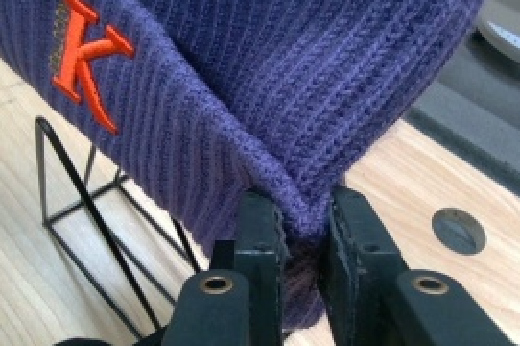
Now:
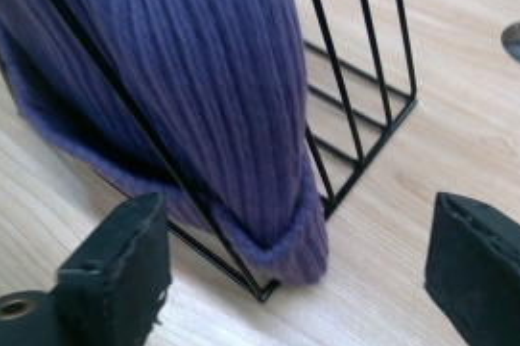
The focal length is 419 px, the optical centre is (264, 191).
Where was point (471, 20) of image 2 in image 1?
[411, 199]
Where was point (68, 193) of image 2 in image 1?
[69, 300]
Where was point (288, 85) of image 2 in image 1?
moved
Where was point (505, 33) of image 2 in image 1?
[436, 215]
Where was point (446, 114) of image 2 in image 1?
hidden
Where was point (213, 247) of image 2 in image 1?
out of view
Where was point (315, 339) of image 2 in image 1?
out of view
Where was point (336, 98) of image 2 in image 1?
hidden
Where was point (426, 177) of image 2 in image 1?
hidden
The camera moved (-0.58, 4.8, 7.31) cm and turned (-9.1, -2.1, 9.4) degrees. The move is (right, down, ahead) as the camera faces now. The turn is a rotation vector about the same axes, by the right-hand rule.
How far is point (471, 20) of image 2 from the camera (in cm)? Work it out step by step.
Match in image 1: (411, 199)
Lens distortion: small
Corrected for the turn = (411, 199) rotated by (9.1, 2.1, -9.4) degrees = (424, 106)
Disparity in y = 106 - 20 = 86 px
Pixels from centre = 106 - 191 = -85 px
Depth = (focal length * move down - pixels from centre * move ahead) / disparity = (419 * 4.8 - (-85) * 7.31) / 86 = (2011.2 - (-621.35)) / 86 = 2632.55 / 86 = 30.6 cm
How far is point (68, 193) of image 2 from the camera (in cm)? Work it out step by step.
Match in image 1: (69, 300)
Lens distortion: small
Corrected for the turn = (69, 300) rotated by (9.1, 2.1, -9.4) degrees = (107, 258)
Disparity in y = 258 - 193 = 65 px
Pixels from centre = 258 - 191 = 67 px
Depth = (focal length * move down - pixels from centre * move ahead) / disparity = (419 * 4.8 - 67 * 7.31) / 65 = (2011.2 - 489.77) / 65 = 1521.43 / 65 = 23.4 cm
